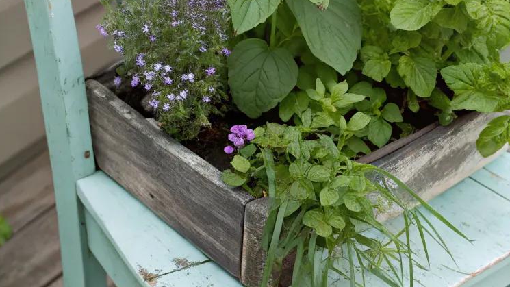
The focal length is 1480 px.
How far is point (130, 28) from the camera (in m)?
1.75
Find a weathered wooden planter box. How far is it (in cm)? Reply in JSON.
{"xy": [235, 208], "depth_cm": 165.4}
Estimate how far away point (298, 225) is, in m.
1.63
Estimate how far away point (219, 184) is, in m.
1.67
